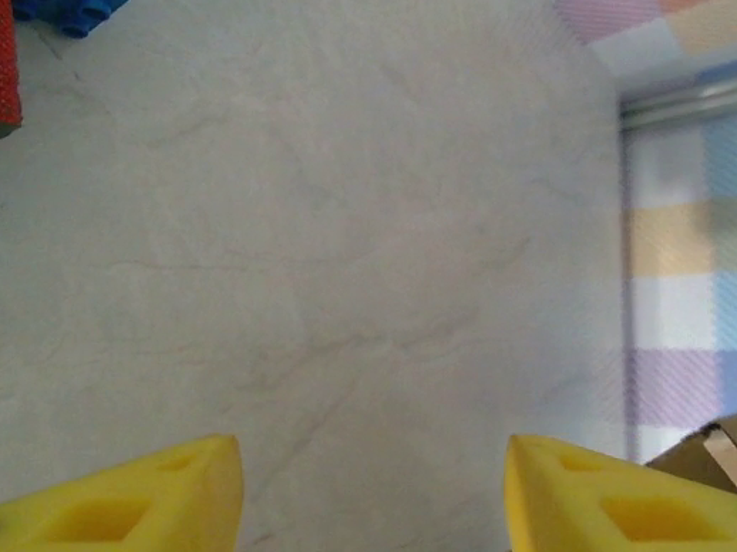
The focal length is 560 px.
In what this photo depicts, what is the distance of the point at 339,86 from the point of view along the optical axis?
28.5 centimetres

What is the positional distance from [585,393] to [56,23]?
0.48 metres

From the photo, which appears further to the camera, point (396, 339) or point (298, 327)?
point (396, 339)

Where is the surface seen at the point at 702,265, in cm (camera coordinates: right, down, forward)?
(38.6, -1.2, 64.0)

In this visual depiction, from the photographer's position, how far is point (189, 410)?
8.31 inches

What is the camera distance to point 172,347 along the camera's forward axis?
207mm

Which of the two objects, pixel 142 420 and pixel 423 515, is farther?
pixel 423 515

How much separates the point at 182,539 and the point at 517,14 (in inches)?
19.08

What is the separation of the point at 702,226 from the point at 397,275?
0.51 metres

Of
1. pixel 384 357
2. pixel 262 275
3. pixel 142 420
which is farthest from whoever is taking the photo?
pixel 384 357

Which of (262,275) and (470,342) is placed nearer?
(262,275)

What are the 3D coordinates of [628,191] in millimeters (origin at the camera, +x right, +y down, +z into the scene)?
(333, -109, 709)

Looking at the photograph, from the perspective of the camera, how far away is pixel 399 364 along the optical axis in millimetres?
308

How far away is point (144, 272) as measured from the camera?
0.659ft

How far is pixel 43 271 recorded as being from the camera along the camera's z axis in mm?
175

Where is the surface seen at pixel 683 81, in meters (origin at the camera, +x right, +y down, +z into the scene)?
(0.370, -0.228, 0.641)

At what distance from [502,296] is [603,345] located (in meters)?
0.21

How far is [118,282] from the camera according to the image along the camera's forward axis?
19.3 centimetres

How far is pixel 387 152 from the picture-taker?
0.31 m

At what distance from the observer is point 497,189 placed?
0.41m

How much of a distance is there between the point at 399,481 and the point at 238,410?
0.12 m

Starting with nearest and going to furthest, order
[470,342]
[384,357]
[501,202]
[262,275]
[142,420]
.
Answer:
[142,420], [262,275], [384,357], [470,342], [501,202]

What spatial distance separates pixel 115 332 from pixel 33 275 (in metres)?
0.03
